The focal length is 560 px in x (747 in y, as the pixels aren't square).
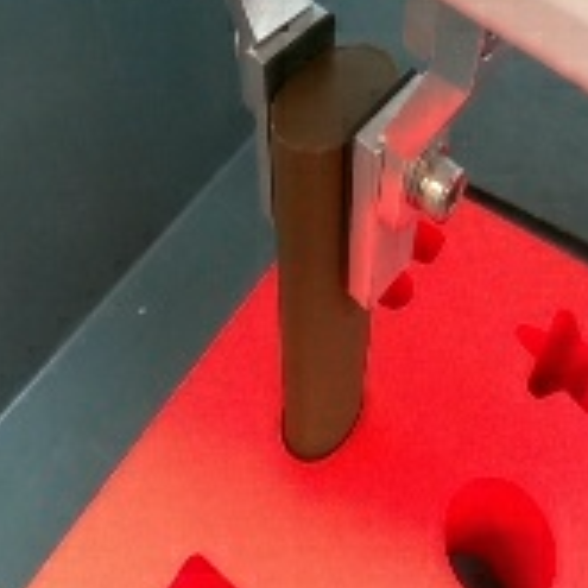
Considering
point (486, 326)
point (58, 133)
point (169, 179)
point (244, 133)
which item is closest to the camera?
point (486, 326)

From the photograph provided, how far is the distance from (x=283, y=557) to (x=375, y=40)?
0.876 feet

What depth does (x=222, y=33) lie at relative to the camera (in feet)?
1.131

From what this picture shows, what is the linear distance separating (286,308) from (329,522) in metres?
0.065

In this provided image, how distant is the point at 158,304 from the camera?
0.302m

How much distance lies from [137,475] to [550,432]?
147 millimetres

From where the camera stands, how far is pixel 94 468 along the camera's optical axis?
251 mm

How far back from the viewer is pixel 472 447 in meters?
0.193

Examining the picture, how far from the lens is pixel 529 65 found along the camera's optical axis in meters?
0.313

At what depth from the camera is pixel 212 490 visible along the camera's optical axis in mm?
189

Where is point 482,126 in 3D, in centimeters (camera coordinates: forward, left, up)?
(32.5, -11.0, 7.3)

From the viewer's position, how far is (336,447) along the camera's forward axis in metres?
0.192

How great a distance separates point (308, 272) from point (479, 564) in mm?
131

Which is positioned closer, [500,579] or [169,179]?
[500,579]

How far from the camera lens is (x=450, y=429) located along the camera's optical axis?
0.197 meters

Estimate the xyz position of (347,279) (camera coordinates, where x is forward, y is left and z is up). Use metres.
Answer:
(0.137, -0.013, 0.002)

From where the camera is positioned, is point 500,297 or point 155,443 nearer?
point 155,443

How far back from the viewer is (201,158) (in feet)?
1.143

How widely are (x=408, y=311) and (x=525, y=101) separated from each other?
5.86 inches

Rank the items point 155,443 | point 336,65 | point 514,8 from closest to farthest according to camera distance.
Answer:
point 514,8 < point 336,65 < point 155,443

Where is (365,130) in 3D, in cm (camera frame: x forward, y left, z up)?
(11.1, -1.4, 2.4)

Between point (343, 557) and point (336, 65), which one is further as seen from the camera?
point (343, 557)
